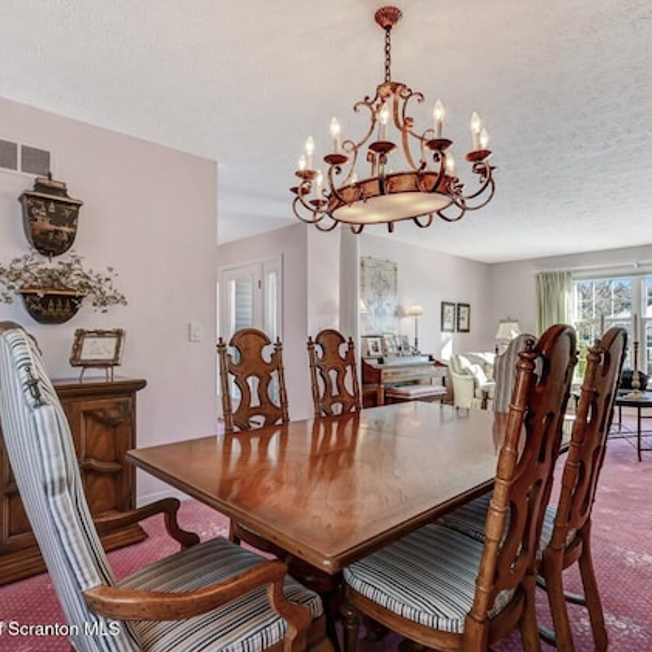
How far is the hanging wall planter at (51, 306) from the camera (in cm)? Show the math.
Edges: (18, 293), (84, 297)
Real span ≈ 36.0 cm
Span in the image = √((84 − 18)² + (297 − 293)²) = 66 px
Focal length ≈ 460 px
Depth = focal length × real span ÷ span in the image = 460 × 36.0 ÷ 66 = 250.9 cm
